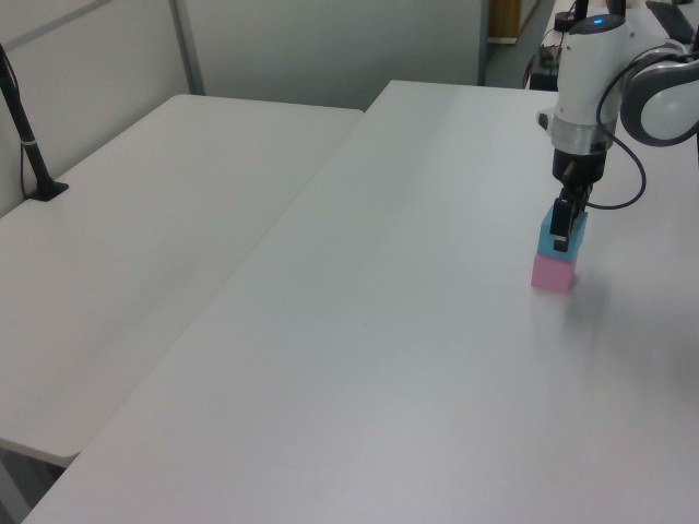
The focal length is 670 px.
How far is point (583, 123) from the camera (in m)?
0.935
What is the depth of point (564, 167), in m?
0.997
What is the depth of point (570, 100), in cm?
93.0
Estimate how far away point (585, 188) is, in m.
1.045
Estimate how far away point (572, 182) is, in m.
1.001
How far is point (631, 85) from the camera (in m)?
0.843
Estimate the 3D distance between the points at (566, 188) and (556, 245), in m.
0.096
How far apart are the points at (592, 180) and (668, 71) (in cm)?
21.5
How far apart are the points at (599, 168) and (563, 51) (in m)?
0.185
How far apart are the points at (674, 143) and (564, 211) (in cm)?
18.9
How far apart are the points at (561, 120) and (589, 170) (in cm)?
8.9
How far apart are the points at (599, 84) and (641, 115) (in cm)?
9.5
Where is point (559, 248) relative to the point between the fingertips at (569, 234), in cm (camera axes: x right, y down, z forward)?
-3.0, 2.4, -4.3
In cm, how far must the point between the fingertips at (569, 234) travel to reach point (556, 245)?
5.9
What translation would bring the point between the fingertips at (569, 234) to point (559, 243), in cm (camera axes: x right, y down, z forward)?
-3.1, 1.8, -4.8
